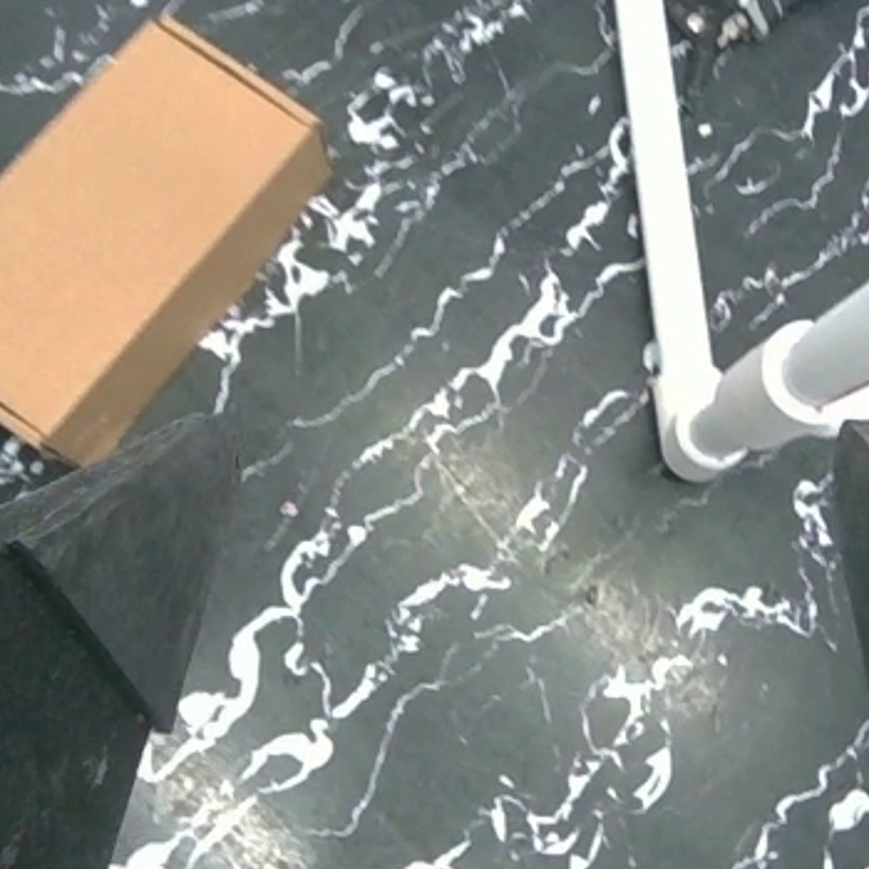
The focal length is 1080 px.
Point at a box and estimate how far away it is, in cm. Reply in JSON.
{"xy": [58, 304], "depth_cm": 44.5}
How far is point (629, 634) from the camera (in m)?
0.49
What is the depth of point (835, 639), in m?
0.50
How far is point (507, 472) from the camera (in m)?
0.50
